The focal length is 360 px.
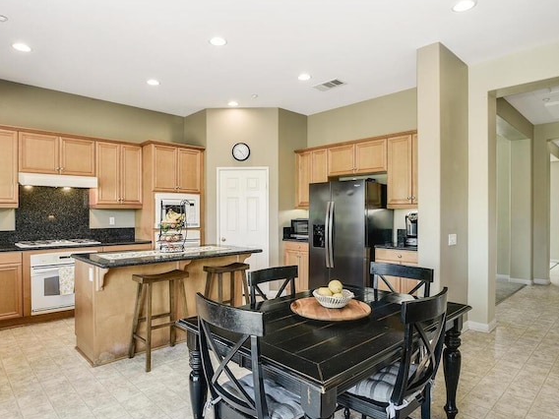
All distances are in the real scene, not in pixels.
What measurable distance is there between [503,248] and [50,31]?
8.03 m

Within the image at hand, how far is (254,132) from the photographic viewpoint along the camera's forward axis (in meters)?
5.71

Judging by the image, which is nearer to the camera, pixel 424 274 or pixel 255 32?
pixel 424 274

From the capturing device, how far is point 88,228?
16.8 feet

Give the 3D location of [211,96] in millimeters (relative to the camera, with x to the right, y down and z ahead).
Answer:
(-993, -1624, 5166)

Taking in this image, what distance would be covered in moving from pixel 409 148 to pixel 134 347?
13.0 feet

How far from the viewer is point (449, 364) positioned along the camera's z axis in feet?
7.21

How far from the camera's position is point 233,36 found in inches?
136

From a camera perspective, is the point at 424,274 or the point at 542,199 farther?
the point at 542,199

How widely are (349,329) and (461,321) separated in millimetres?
862

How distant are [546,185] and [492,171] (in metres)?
3.70

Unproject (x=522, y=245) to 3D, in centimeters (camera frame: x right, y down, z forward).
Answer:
(453, 68, 685)

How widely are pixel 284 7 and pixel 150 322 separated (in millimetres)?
2893

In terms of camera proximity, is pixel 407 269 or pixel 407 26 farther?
pixel 407 26

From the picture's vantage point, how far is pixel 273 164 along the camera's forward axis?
18.6 ft

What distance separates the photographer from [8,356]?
3181 millimetres

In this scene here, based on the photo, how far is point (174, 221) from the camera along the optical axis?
11.6ft

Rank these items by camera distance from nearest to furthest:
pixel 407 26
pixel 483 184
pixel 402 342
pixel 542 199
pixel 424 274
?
pixel 402 342
pixel 424 274
pixel 407 26
pixel 483 184
pixel 542 199

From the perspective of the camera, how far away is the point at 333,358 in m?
1.46

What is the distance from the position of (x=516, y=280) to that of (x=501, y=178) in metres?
2.01

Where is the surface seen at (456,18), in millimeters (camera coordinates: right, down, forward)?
(1515, -1645, 3175)

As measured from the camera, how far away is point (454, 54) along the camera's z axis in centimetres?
385

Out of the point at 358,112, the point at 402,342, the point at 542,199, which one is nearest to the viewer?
the point at 402,342
